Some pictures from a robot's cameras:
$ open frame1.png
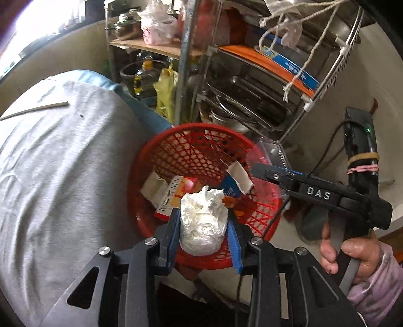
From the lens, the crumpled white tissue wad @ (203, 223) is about 105mm away.
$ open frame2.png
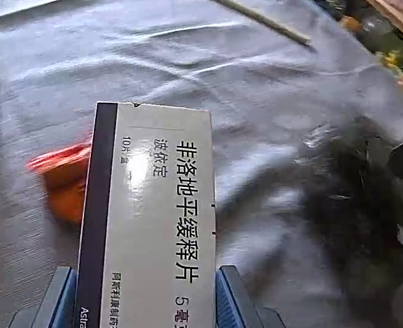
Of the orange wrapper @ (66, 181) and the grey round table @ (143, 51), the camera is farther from the grey round table.
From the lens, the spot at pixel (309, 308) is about 209mm away.
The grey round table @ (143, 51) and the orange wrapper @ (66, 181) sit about 174mm from each other.
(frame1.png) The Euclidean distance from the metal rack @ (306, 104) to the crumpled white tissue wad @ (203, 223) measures 374mm.
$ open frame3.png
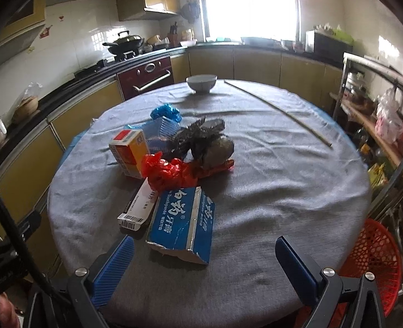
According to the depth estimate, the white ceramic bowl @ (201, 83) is 566mm from the camera.
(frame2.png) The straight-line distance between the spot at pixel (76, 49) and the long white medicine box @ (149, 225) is 253mm.
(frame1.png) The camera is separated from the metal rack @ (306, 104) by 287mm.
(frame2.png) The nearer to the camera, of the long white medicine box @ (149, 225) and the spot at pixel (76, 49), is the long white medicine box @ (149, 225).
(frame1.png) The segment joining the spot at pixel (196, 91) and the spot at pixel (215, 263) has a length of 509mm.
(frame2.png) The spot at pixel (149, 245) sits 116mm from the camera.
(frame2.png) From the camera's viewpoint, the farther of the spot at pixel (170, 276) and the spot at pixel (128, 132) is the spot at pixel (128, 132).
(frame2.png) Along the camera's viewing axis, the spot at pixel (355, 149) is 206mm out.
